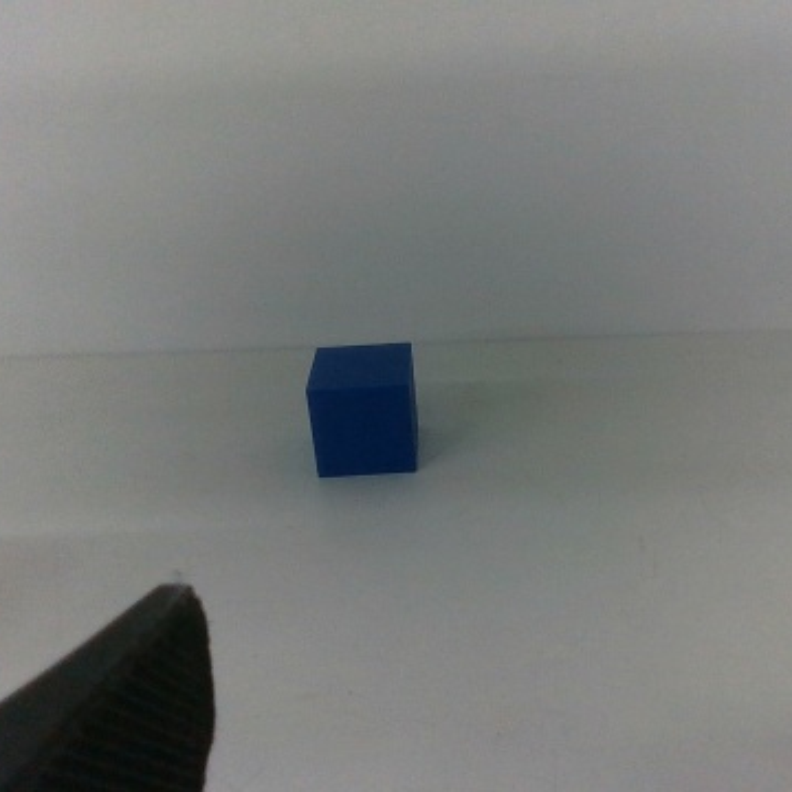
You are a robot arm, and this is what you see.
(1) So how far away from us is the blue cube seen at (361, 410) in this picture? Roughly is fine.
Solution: Somewhere near 0.49 m.
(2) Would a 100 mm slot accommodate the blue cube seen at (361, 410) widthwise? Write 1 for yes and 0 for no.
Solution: 1
